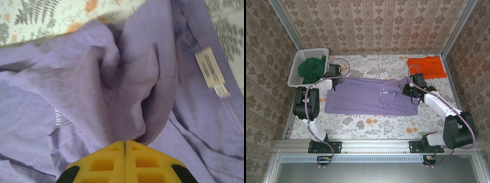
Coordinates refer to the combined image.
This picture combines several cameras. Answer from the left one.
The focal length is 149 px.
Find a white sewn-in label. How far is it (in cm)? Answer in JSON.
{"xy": [209, 68], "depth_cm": 16.2}
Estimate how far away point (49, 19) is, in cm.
26.1
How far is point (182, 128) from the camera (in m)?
0.165
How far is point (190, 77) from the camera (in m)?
0.167
